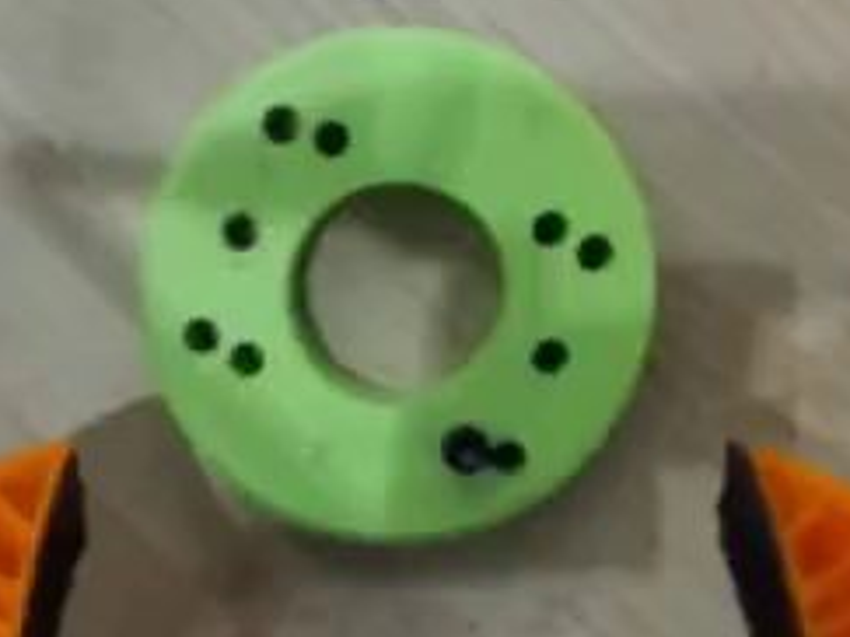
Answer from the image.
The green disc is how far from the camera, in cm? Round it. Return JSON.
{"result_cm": 22}
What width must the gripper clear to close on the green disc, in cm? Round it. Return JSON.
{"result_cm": 9}
